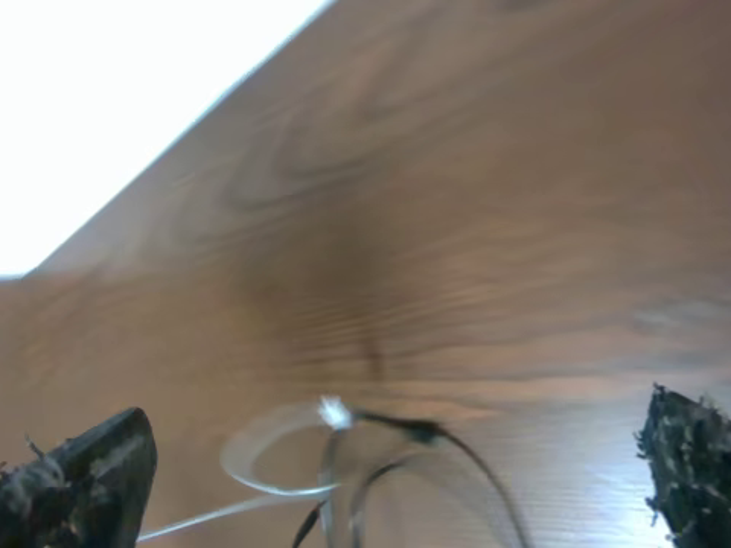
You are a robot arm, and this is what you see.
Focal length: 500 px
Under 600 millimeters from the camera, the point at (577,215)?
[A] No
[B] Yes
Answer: B
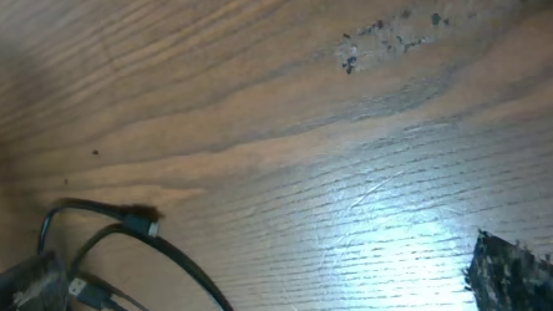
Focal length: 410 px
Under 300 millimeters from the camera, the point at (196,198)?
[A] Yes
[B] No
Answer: A
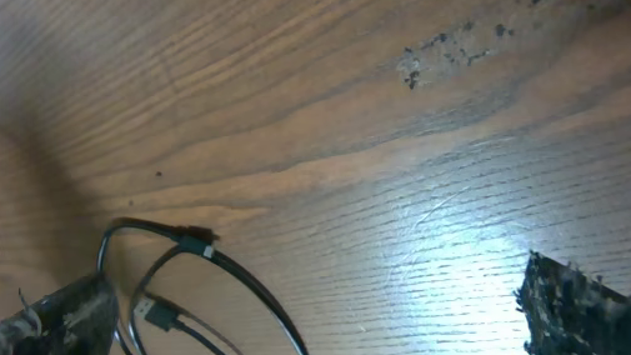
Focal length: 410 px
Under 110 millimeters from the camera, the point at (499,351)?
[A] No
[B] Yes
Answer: A
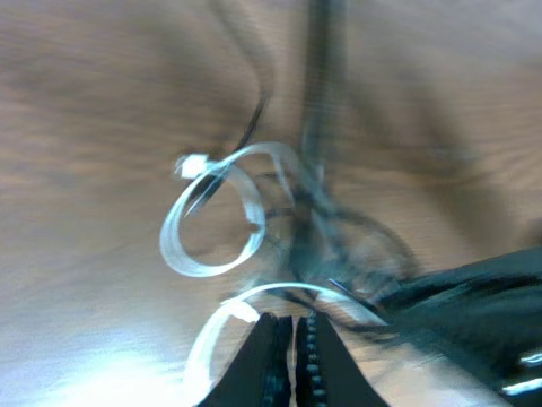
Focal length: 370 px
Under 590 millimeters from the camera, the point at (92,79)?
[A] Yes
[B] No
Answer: A
